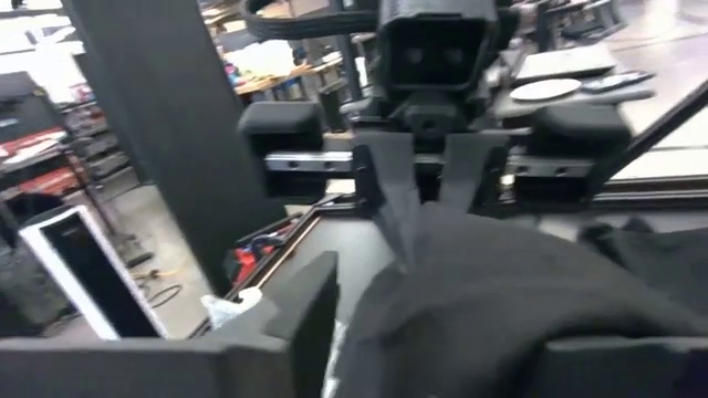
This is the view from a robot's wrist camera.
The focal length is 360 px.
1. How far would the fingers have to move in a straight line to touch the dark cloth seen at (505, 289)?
~4.2 centimeters.
